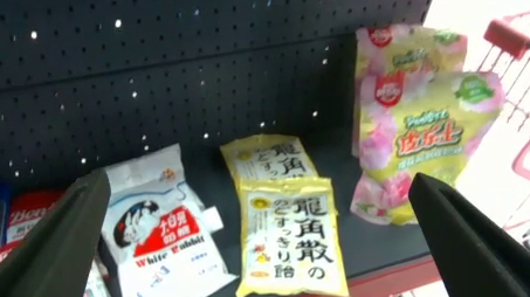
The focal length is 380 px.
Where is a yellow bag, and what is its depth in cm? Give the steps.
Pixel: (293, 258)
Opposite edges: (242, 238), (338, 237)
Span in the image = sqrt((338 - 242)^2 + (238 - 237)^2) = 96 px
Actual span ≈ 12.3 cm
Distance = focal length * actual span / span in the image = 380 * 12.3 / 96 = 48.7 cm
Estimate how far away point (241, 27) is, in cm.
51.5
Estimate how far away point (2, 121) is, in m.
0.504
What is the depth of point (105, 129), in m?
0.557
